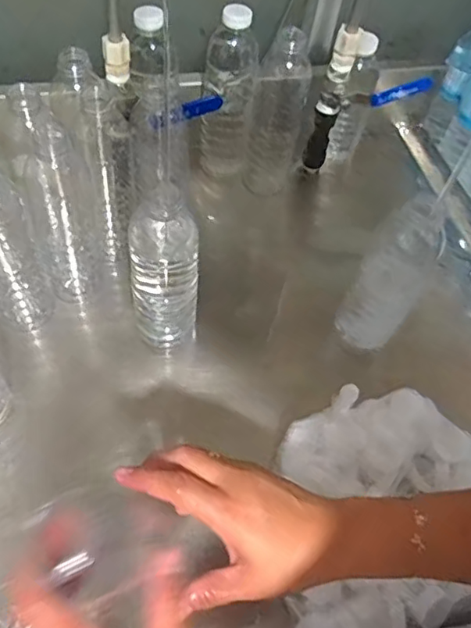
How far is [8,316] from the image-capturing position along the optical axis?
0.589m

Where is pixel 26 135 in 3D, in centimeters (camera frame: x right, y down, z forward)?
(-19.5, -16.6, 49.9)

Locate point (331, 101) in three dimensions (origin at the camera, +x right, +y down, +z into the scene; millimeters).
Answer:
(111, -247, 636)

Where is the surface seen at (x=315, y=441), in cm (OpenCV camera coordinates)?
(7.0, 11.2, 49.9)

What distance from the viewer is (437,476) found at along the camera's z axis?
0.504m

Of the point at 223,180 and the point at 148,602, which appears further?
the point at 223,180

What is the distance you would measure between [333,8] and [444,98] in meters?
0.202

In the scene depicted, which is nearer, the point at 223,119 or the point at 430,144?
the point at 223,119

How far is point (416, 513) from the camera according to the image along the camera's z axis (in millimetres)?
379

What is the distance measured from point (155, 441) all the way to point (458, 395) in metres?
0.308

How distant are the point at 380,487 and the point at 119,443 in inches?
9.23

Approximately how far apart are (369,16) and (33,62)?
48.4 centimetres

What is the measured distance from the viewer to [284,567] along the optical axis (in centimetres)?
35.6

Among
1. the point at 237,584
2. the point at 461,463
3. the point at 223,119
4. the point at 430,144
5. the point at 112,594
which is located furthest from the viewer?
the point at 430,144

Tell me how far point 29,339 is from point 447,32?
728 millimetres

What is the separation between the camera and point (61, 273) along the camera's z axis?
0.594 m

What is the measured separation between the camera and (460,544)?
1.213ft

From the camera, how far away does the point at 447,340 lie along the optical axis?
60.8 cm

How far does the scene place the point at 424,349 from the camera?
1.968 ft

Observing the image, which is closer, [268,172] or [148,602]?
[148,602]

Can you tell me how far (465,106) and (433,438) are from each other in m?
0.455

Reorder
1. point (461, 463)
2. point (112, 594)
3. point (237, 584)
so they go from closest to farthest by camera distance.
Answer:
point (112, 594) → point (237, 584) → point (461, 463)

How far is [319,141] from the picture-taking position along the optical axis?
69.9 cm
